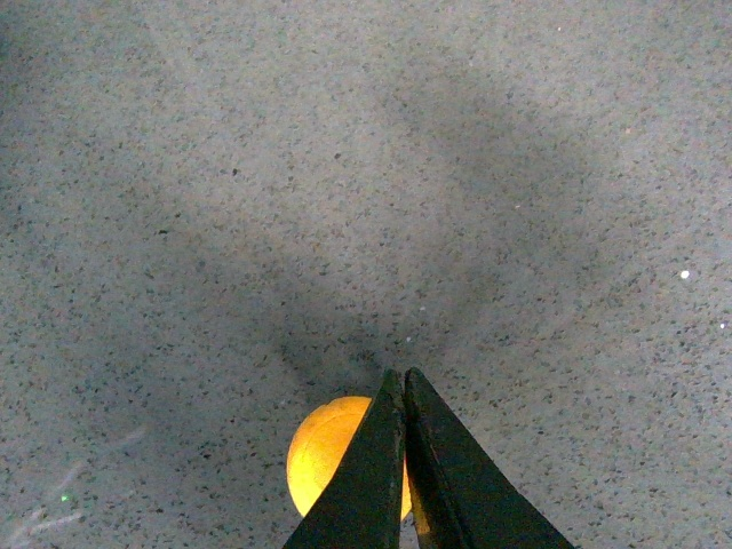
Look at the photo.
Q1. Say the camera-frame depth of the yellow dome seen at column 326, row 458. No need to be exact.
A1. 13 centimetres

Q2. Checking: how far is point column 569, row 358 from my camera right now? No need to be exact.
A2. 21 centimetres

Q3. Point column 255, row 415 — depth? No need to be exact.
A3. 20 centimetres

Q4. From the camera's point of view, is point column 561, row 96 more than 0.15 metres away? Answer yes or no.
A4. yes

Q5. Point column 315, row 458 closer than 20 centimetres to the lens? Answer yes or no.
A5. yes

